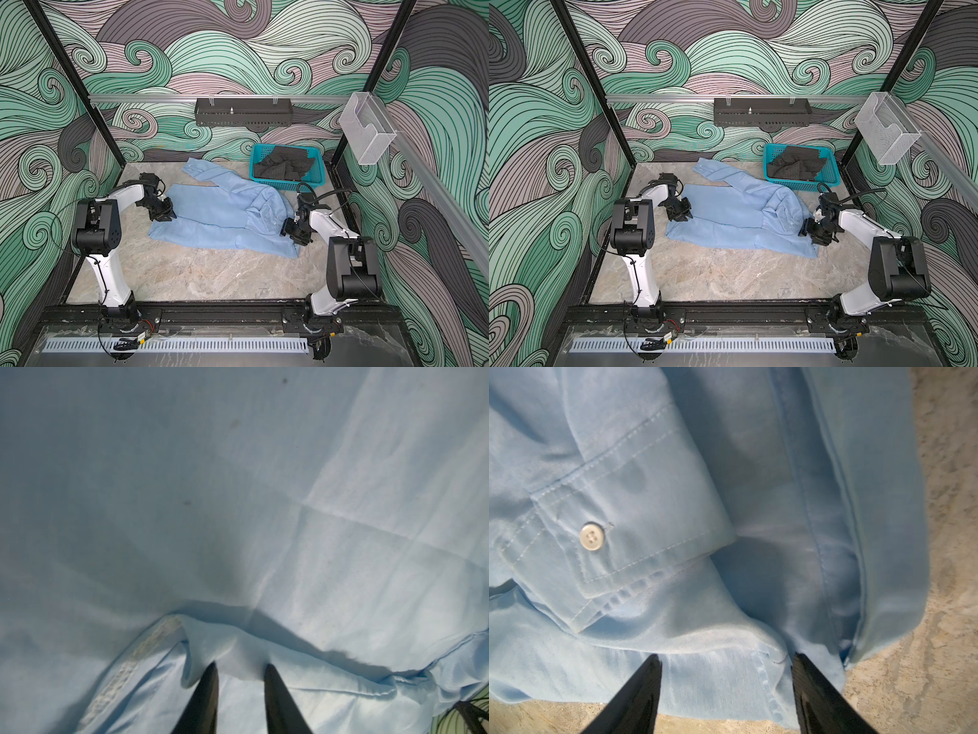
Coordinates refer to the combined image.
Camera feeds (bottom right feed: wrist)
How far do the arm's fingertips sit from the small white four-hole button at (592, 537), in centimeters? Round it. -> The fingertips are 8 centimeters from the small white four-hole button at (592, 537).
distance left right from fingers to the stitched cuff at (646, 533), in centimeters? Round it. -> Should be 3 centimeters left.
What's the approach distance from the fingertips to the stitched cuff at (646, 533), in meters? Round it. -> About 0.02 meters along the axis.
